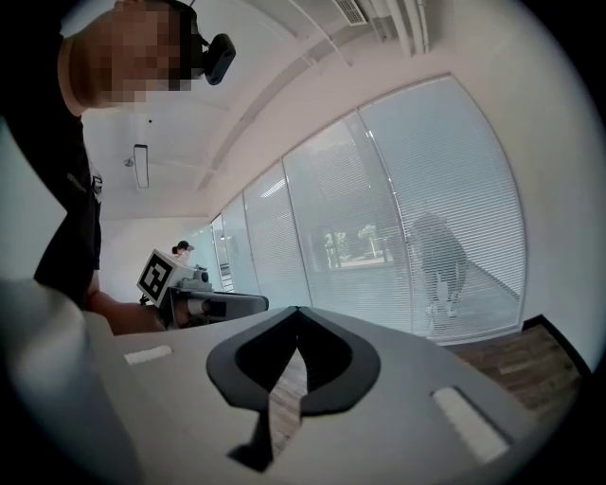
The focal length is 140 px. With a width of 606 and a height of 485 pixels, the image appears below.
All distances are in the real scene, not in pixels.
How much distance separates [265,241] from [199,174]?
8.746 feet

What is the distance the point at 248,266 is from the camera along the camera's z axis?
2435mm

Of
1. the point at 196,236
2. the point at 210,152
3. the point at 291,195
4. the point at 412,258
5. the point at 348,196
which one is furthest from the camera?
the point at 196,236

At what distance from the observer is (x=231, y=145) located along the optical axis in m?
2.544

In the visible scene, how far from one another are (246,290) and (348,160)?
266.3 centimetres

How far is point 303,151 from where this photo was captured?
1586 millimetres

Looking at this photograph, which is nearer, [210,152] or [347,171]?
[347,171]

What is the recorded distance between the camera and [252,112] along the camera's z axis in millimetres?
2009

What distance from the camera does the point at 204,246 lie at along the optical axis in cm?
335.9

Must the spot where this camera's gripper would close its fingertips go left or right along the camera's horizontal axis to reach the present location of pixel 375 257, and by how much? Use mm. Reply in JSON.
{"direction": "right", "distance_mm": 655}

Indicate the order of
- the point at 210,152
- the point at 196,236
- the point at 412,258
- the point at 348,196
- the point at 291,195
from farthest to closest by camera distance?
the point at 196,236 > the point at 210,152 > the point at 291,195 > the point at 348,196 > the point at 412,258

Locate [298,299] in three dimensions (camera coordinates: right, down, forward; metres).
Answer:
(-0.057, 0.777, 1.766)

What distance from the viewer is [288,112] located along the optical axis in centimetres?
167.5

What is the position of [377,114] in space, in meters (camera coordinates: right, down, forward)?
(0.718, -1.215, 1.026)

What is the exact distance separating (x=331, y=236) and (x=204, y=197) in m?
3.848

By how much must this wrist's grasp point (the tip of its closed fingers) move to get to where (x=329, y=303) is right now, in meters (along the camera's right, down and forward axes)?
(0.308, 0.665, 1.407)

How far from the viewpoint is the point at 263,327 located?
3.08 inches

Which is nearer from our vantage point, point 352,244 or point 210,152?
point 352,244

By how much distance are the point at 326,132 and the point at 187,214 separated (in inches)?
147.01

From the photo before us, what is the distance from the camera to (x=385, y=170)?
107.6cm

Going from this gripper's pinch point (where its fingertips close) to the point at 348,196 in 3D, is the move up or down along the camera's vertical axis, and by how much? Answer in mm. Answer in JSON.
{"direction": "up", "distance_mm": 467}

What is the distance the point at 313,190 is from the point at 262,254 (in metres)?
1.228

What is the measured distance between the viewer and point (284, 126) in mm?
1734

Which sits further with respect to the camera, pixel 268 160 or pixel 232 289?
pixel 232 289

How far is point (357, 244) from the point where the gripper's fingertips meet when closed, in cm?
129.5

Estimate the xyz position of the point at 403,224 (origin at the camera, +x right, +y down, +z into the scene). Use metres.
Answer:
(0.829, -0.121, 1.036)

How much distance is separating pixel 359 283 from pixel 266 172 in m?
1.935
